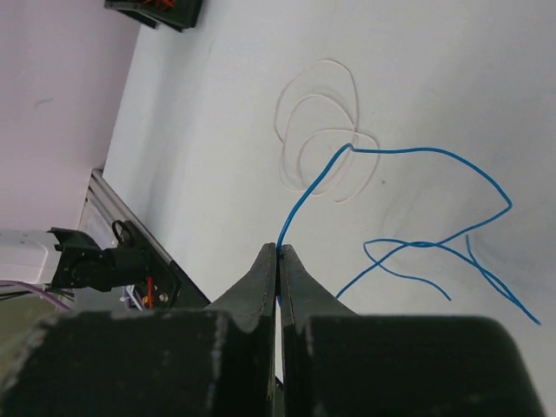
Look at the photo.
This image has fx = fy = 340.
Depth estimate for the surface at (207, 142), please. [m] 0.486
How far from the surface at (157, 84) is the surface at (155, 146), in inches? 4.3
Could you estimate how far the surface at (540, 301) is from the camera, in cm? 23.1
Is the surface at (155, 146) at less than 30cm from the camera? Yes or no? no
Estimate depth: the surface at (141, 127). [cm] 62.0
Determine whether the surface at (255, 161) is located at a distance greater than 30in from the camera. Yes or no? no
